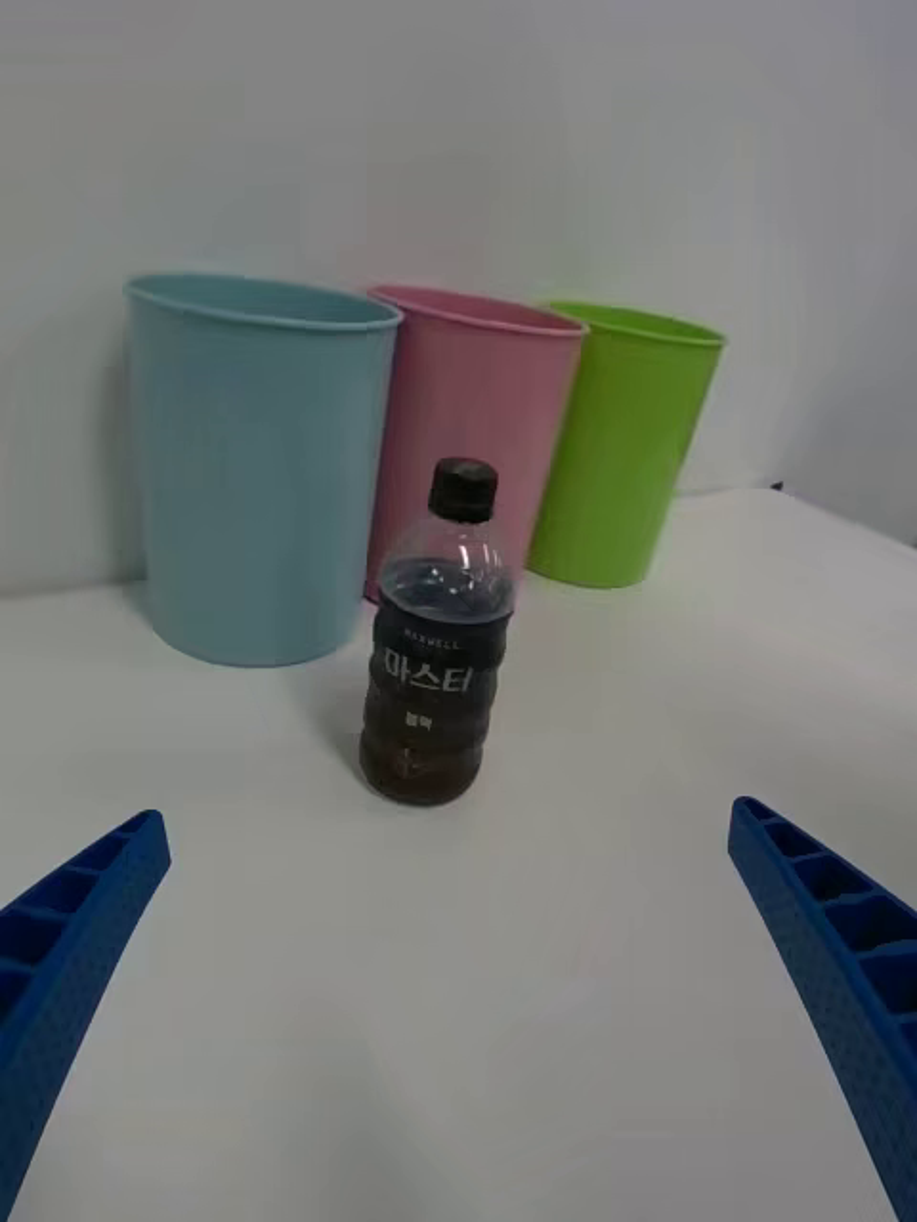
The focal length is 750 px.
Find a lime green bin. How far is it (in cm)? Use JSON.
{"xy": [623, 443], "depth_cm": 62.0}
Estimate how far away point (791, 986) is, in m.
0.33
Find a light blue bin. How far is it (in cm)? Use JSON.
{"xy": [255, 463], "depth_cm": 43.1}
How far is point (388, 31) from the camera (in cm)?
49.2
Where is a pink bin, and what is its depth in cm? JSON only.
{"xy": [472, 424], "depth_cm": 51.4}
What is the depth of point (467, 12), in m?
0.52
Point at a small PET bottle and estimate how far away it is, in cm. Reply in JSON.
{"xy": [440, 640], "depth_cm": 35.3}
